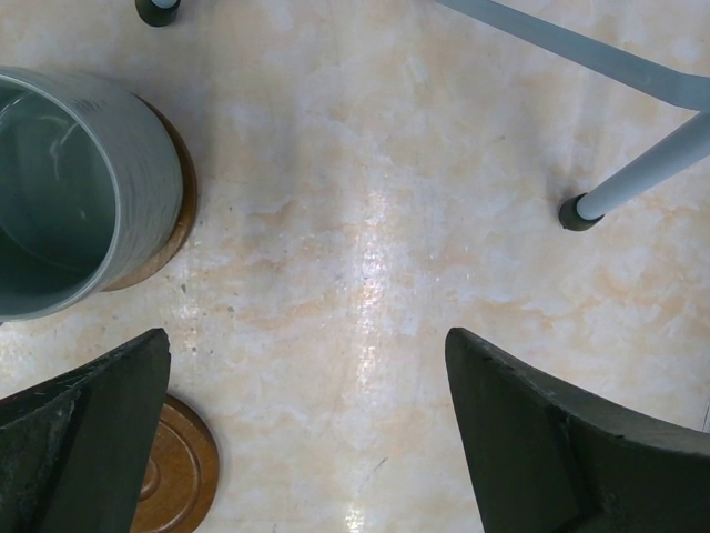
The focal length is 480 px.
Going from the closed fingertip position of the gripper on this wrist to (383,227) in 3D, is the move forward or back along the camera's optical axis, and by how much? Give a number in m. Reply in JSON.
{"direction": "forward", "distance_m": 0.129}

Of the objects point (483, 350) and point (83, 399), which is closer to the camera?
point (83, 399)

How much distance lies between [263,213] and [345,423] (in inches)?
5.47

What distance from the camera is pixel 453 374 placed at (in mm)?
143

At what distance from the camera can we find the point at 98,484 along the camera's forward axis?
0.09 meters

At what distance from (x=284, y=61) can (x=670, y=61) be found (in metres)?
0.22

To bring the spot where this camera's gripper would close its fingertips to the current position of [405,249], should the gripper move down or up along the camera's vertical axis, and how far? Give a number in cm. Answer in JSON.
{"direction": "up", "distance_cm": 3.1}

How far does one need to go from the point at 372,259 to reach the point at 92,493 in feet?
0.67

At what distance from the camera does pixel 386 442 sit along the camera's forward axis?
1.001ft

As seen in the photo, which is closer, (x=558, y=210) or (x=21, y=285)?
(x=21, y=285)

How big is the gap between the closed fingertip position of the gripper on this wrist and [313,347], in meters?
0.14

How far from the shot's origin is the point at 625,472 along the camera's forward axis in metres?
0.07

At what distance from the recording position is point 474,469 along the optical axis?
0.12 metres

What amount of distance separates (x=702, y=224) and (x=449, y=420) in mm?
195

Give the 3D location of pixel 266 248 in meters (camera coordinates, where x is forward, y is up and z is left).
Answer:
(0.270, 0.010, 0.050)

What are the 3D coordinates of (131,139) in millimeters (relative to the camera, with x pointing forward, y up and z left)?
(185, 51, 89)

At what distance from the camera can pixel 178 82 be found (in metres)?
0.25

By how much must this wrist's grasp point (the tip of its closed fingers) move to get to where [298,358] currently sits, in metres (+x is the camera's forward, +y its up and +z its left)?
(0.137, -0.033, 0.019)

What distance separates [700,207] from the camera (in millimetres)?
302

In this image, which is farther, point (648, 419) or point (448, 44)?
point (448, 44)

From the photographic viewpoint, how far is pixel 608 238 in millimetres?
298

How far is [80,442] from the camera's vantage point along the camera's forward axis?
8.6 cm

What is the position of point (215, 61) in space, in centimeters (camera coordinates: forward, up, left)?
(24.7, 10.7, 7.3)

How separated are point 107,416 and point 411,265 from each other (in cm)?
20.7

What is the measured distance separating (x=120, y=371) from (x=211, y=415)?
0.20 meters

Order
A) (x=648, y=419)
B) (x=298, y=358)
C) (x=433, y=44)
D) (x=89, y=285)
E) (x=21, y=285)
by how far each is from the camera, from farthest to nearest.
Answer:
(x=298, y=358) > (x=433, y=44) > (x=21, y=285) > (x=89, y=285) > (x=648, y=419)

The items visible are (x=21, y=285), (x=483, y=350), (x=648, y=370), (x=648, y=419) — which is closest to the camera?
(x=648, y=419)
